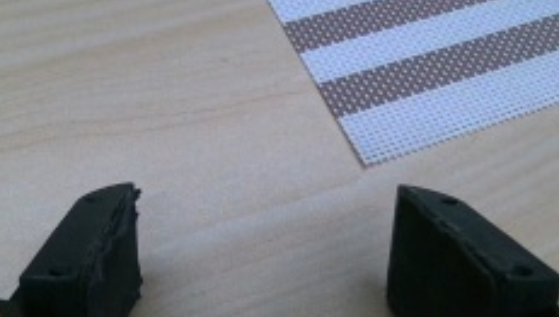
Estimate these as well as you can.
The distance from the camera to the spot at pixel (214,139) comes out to 5.0 in.
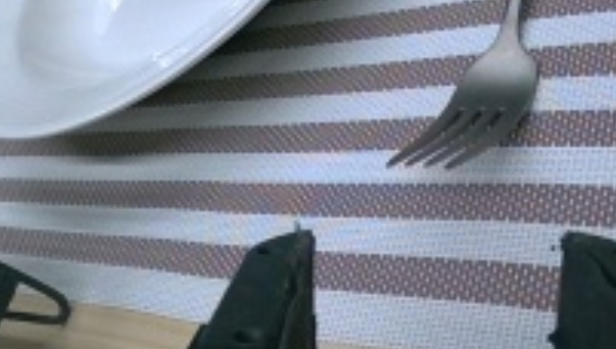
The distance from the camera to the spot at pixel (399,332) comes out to 6.5 in.
